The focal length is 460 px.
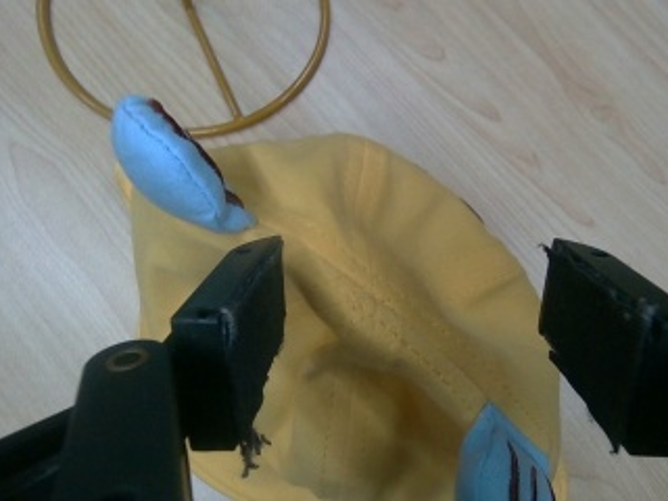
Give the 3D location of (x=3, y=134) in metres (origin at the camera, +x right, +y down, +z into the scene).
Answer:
(-0.171, -0.060, 0.248)

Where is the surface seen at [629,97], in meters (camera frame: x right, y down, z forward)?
(0.188, -0.098, 0.272)

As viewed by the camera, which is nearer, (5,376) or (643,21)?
(5,376)

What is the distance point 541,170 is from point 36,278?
10.98 inches

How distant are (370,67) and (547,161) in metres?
0.119

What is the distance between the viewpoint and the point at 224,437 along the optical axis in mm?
71

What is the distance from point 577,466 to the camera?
232mm

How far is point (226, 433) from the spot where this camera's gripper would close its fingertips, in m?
0.057

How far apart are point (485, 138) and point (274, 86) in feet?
0.413

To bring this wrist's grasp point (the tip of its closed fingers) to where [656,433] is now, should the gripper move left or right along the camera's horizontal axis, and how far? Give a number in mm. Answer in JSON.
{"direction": "right", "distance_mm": 32}

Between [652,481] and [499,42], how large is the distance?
0.268 meters

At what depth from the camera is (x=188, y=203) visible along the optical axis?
106 mm

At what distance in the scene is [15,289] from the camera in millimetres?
235

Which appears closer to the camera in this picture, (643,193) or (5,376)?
(5,376)

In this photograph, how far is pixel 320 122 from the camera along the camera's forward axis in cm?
25.9

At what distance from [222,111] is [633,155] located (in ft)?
0.811

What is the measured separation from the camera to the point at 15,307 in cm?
23.3

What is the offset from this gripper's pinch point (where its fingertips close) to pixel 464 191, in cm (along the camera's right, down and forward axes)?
(5.8, -4.1, 14.4)

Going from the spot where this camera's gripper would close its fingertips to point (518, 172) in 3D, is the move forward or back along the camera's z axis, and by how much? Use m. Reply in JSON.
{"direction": "forward", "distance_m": 0.148}

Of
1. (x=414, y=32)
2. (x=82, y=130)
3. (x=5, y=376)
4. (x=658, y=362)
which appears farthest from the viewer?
(x=414, y=32)

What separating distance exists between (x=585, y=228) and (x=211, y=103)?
0.226 m

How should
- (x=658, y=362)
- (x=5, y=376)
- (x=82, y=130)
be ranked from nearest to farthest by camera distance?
(x=658, y=362), (x=5, y=376), (x=82, y=130)

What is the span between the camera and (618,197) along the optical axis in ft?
0.853

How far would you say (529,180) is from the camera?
259 millimetres

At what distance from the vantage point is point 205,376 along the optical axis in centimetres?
6.9

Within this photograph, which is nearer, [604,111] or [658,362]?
[658,362]

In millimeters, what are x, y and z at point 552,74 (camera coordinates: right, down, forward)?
(136, -110, 272)
